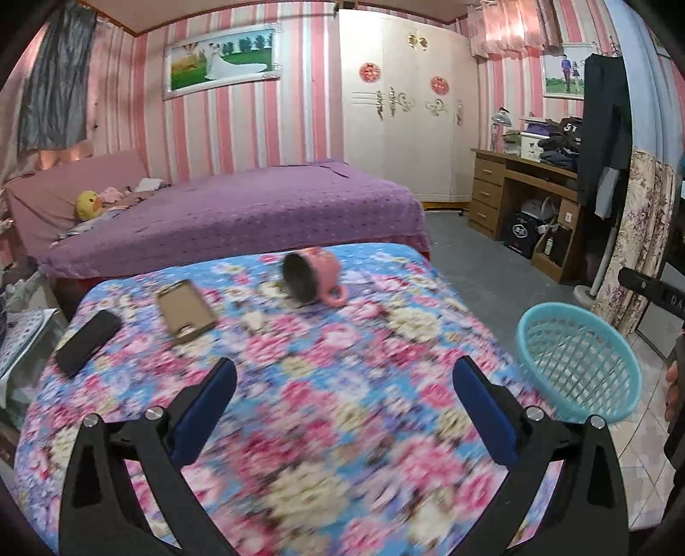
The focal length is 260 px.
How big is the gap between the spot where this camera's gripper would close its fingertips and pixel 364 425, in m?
0.133

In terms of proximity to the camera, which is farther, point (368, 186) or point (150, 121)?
point (150, 121)

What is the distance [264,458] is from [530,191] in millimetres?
2471

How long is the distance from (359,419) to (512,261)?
1.873 metres

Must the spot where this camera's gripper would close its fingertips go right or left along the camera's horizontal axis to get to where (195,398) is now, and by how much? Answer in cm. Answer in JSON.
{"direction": "left", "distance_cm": 5.1}

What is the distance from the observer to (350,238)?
109.5 centimetres

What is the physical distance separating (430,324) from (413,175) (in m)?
2.492

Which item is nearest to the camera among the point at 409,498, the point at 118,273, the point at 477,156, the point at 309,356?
the point at 409,498

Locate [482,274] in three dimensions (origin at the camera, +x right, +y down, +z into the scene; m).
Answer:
(0.860, -0.041, 1.476)

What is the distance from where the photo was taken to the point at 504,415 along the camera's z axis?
0.212 feet

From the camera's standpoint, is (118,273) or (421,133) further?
(421,133)

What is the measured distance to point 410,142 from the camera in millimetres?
2289

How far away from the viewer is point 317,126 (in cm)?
256.5

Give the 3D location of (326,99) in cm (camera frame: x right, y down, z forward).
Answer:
(-19.2, -201.9, 242.1)

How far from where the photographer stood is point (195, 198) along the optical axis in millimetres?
1277

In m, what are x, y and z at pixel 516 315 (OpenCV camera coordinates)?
(0.872, 0.173, 1.112)

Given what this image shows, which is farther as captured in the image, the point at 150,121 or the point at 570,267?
the point at 150,121

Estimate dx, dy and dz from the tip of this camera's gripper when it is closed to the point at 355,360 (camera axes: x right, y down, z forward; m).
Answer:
(0.015, 0.056, 0.161)

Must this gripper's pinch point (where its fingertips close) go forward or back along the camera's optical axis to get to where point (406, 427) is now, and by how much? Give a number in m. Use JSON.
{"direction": "forward", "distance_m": 0.081}

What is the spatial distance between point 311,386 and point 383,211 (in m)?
0.936

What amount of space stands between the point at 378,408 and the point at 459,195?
2956mm

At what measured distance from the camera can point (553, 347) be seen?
367 mm

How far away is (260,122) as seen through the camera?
93.88 inches

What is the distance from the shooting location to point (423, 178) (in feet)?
8.203

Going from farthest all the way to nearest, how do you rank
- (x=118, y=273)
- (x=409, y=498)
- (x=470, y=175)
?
(x=470, y=175) → (x=118, y=273) → (x=409, y=498)

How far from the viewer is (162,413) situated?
6.1cm

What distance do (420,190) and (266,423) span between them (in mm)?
2721
